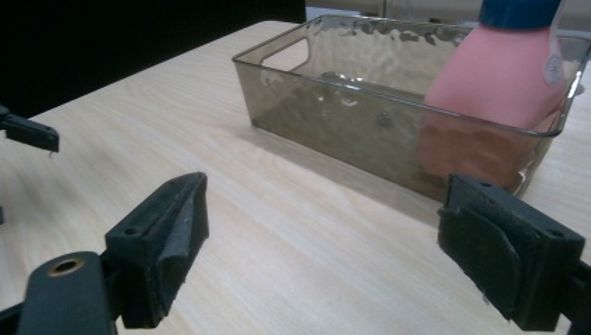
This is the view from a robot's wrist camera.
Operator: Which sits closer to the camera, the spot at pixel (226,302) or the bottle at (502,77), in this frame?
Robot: bottle at (502,77)
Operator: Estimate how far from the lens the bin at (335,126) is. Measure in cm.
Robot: 25.2
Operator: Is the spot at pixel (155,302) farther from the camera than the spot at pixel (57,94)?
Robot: No
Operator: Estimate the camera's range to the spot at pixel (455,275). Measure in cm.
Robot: 18.5
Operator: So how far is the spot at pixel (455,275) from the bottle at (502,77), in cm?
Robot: 11.9
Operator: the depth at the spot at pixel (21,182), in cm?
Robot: 31.7
